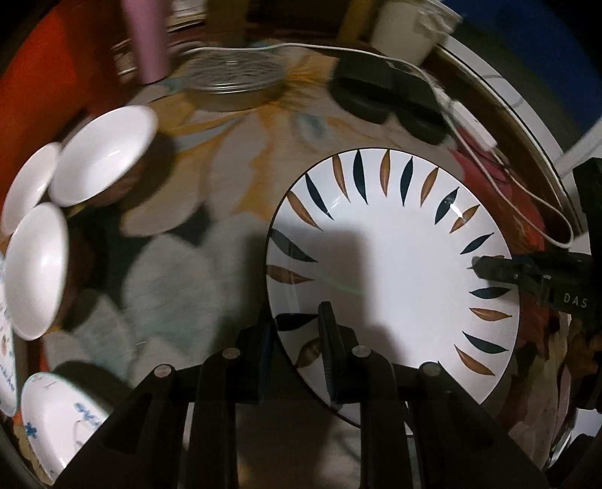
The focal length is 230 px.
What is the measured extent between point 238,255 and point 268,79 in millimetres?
203

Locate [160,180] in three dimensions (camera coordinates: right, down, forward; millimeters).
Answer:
(-129, -65, 179)

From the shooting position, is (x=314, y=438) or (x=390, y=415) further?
(x=314, y=438)

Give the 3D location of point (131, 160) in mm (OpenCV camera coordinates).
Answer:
(-123, -66, 128)

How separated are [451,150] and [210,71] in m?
0.374

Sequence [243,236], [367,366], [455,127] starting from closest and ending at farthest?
[367,366]
[243,236]
[455,127]

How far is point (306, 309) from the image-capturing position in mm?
124

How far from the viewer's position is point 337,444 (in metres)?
0.132

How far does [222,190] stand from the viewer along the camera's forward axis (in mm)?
187

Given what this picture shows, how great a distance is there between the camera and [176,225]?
0.169 m

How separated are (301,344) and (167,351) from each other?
102mm

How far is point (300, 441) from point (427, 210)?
208mm

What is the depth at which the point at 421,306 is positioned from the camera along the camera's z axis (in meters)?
0.145

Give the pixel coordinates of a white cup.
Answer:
(406, 29)

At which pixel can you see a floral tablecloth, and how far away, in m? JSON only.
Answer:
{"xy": [233, 176], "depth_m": 0.195}

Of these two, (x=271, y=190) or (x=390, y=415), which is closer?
(x=390, y=415)

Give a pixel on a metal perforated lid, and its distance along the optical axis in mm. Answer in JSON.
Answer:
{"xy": [233, 81], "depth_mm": 197}

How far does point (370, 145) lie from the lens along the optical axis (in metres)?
0.247

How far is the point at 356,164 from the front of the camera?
0.157 m

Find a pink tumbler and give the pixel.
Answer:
(149, 41)

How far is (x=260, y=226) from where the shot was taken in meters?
0.183

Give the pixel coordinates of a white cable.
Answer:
(488, 177)
